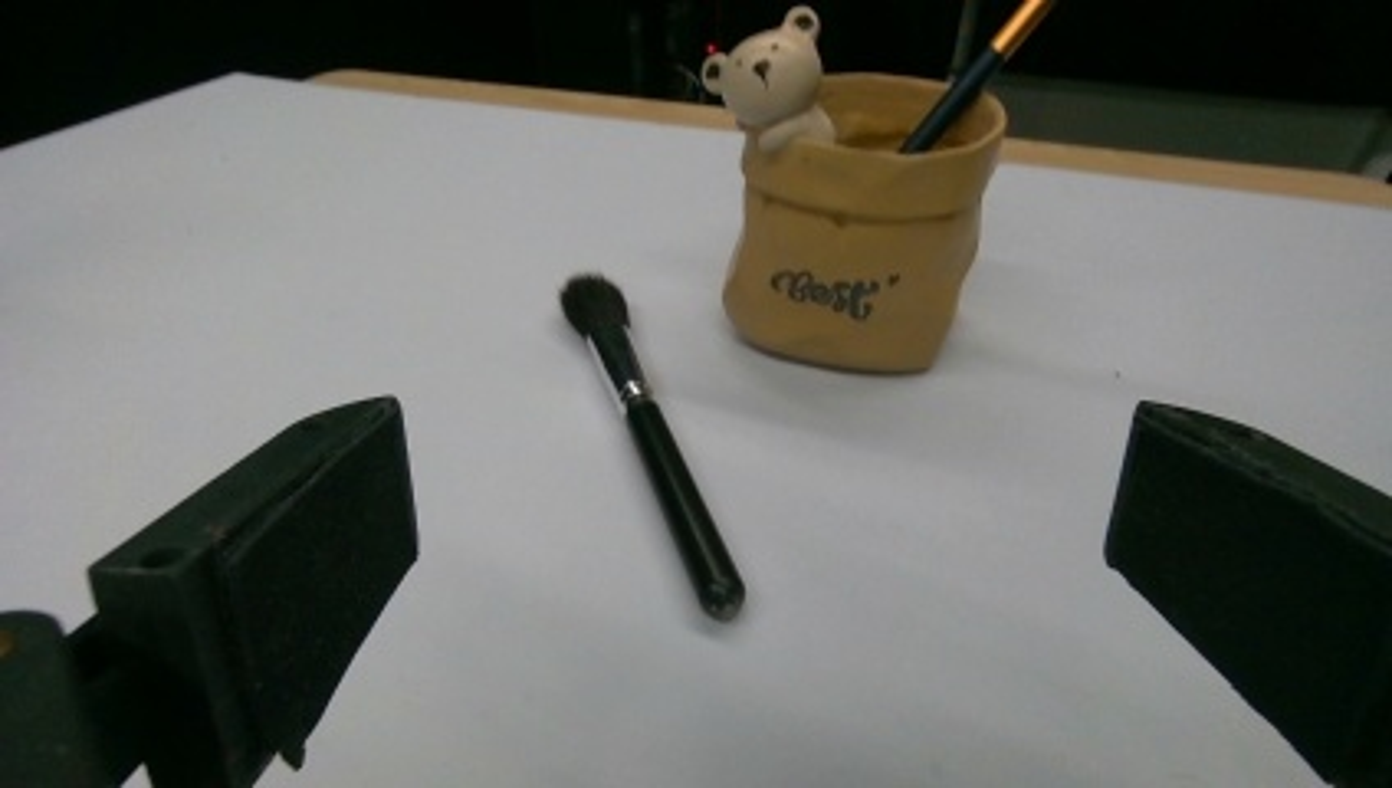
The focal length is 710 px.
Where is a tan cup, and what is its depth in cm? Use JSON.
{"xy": [851, 257], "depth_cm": 21.1}
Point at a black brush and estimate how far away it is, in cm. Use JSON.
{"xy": [592, 300], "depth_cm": 25.9}
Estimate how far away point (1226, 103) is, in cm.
133.5
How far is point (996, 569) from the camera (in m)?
0.179
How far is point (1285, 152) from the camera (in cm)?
133.2
